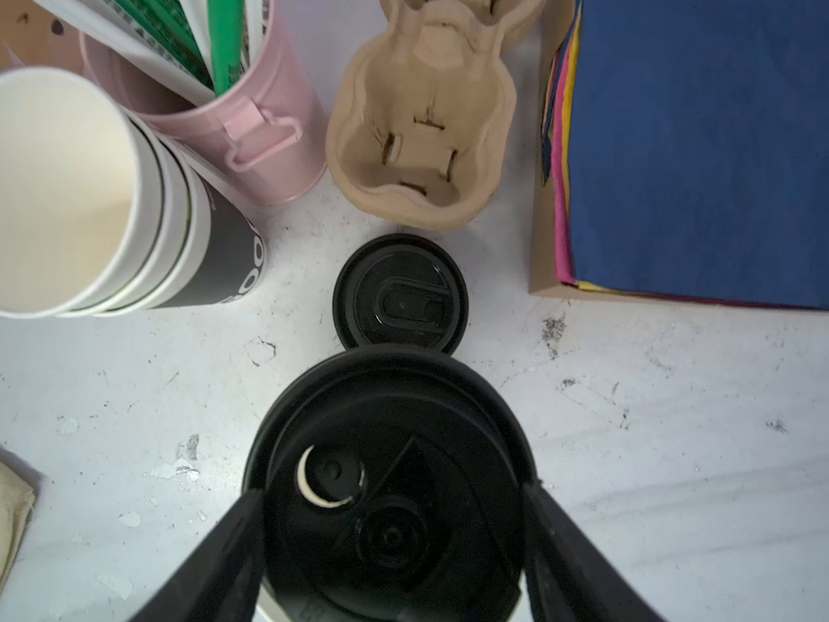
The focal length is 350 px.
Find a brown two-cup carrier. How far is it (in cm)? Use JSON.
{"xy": [423, 137], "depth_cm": 25.2}
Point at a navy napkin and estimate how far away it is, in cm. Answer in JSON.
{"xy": [733, 153], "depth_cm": 20.1}
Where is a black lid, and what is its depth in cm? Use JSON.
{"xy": [391, 492], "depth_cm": 9.5}
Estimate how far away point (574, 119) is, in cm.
20.6
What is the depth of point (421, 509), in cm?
9.4
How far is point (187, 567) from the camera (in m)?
0.065
